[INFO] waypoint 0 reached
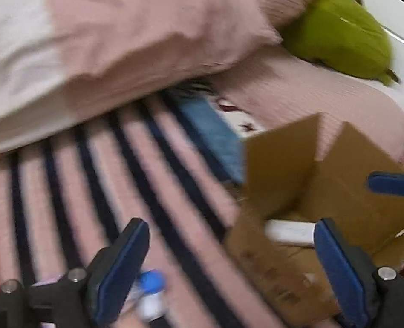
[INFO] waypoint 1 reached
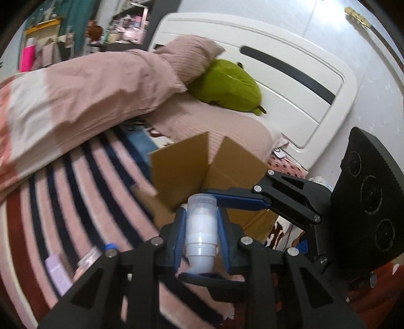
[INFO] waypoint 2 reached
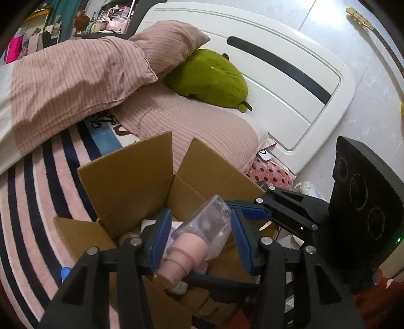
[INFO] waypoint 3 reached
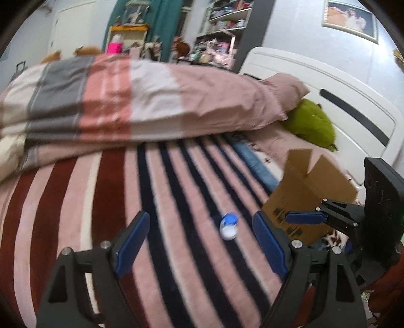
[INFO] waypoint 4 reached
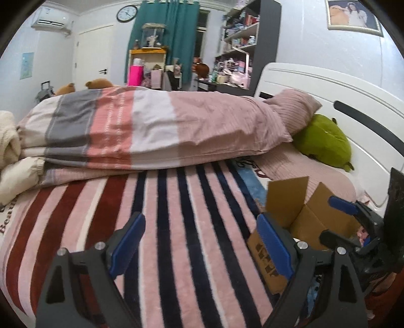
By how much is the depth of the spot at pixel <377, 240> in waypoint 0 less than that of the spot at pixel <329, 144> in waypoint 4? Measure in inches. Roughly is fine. 9 inches
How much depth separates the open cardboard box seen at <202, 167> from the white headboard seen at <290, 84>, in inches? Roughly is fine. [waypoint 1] 9 inches
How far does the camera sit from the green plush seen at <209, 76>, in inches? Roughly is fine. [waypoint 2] 18 inches
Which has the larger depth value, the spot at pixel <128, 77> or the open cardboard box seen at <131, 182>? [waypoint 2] the spot at pixel <128, 77>
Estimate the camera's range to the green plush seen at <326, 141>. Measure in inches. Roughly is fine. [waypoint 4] 20 inches
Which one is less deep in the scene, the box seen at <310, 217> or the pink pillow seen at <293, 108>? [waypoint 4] the box
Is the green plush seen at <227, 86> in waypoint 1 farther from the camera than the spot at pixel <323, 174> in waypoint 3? yes
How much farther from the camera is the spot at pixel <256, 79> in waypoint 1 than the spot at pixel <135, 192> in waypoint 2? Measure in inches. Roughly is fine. 17 inches
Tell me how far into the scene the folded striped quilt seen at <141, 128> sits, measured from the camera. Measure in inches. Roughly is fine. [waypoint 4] 19 inches
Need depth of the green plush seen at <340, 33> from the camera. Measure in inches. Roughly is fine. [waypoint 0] 20 inches
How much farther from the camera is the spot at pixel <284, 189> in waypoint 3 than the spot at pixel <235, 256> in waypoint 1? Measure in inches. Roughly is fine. 9 inches
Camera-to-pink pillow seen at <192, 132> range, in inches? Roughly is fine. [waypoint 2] 15 inches
